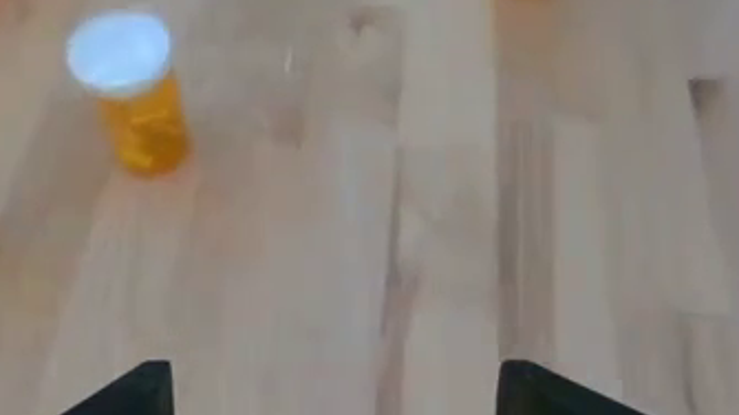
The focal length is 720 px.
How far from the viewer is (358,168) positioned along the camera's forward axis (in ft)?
1.141

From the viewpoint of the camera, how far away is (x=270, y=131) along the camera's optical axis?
359 mm

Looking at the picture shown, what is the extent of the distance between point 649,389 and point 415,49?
8.04 inches

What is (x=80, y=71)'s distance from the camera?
292 millimetres

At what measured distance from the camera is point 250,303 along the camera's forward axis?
0.305 m

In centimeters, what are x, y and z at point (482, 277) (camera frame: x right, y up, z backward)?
(4.7, -3.1, -31.6)

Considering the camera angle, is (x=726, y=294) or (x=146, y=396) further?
(x=726, y=294)

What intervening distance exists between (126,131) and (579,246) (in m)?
0.207

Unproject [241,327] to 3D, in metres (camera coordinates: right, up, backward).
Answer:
(-0.055, -0.051, -0.299)

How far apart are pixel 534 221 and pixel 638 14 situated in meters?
0.149

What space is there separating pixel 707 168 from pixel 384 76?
158 millimetres

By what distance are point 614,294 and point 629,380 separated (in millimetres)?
38

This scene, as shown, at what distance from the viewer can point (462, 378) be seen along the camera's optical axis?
11.40 inches

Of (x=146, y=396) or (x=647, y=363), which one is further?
(x=647, y=363)

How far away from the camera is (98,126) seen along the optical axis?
359mm

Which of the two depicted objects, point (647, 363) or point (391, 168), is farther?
point (391, 168)

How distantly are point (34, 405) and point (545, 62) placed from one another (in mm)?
297

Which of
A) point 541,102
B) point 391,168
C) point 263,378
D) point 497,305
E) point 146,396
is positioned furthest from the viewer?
point 541,102

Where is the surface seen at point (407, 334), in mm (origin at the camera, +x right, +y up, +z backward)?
(15, -53, -299)

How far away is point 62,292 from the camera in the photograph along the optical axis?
0.999 feet

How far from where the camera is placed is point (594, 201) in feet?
1.116

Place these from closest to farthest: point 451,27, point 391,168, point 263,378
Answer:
point 263,378 < point 391,168 < point 451,27

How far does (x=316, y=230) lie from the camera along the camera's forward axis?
327mm
